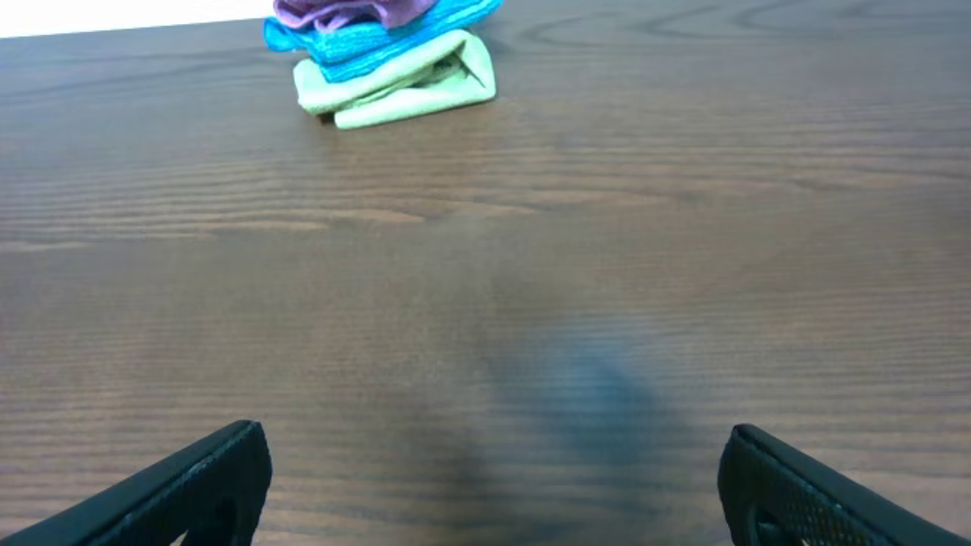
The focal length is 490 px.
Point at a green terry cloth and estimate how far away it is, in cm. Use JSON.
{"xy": [436, 78], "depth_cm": 39.1}
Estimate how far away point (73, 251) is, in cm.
32.1
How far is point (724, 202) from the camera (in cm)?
30.9
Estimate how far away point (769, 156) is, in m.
0.336
